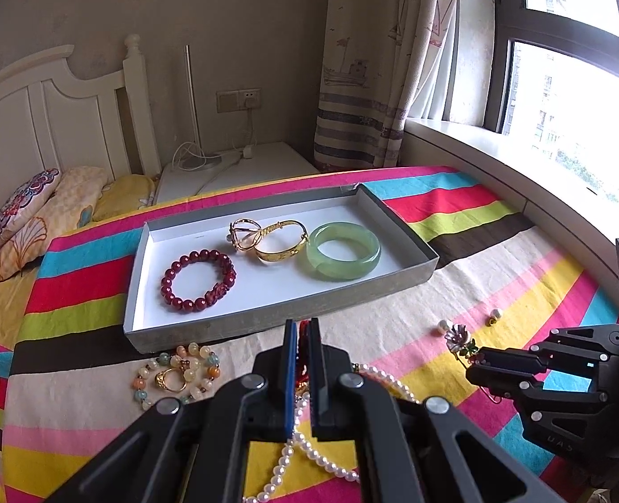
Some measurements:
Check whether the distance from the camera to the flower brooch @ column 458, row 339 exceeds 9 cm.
Yes
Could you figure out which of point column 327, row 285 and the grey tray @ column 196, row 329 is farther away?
Point column 327, row 285
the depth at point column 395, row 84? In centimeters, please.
Around 57.3 cm
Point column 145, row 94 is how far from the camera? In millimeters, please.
Around 728 mm
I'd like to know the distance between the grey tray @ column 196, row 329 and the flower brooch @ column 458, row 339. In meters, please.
Around 0.197 m
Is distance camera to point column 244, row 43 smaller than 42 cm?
No
